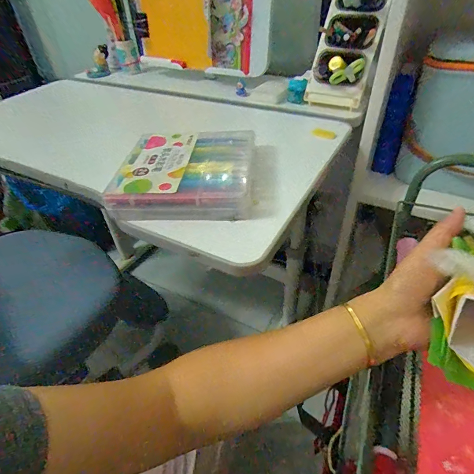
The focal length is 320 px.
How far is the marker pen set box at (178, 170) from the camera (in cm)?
44.9
